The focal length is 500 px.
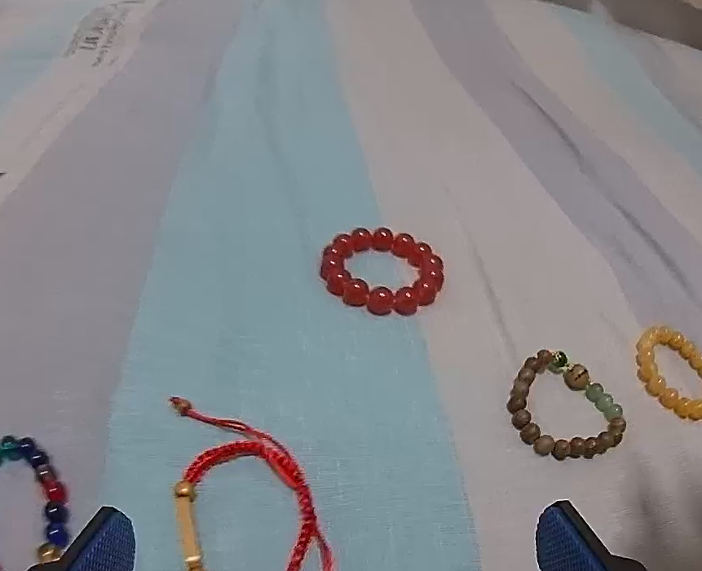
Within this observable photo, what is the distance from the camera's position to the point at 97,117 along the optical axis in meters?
0.453

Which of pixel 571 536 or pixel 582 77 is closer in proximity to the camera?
pixel 571 536

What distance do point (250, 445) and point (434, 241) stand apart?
18.2cm

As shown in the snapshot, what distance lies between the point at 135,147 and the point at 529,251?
32.5cm

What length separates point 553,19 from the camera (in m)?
0.841

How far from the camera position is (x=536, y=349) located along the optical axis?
24.7 centimetres

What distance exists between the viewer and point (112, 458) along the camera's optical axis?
180mm

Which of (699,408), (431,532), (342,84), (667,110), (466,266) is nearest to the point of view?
(431,532)

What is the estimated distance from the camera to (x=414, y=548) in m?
0.164

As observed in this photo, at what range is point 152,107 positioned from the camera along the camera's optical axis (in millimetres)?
466

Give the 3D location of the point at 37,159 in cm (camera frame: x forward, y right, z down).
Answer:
(38.7, -28.2, -12.8)

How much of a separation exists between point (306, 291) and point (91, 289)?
0.403 ft

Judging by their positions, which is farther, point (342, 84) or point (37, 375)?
point (342, 84)

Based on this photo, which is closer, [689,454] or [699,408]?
[689,454]

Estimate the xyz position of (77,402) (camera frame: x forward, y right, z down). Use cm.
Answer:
(19.9, -12.5, 4.9)

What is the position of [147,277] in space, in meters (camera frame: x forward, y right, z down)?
(0.267, -0.114, -0.007)

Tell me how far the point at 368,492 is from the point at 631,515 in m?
0.118

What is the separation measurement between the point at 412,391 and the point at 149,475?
0.391 ft

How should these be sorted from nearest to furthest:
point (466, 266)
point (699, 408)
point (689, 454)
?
point (689, 454) < point (699, 408) < point (466, 266)

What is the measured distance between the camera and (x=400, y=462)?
0.192 meters

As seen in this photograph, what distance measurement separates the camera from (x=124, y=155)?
0.384 metres

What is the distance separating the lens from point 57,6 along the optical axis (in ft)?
2.546

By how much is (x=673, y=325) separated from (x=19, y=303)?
0.399 metres
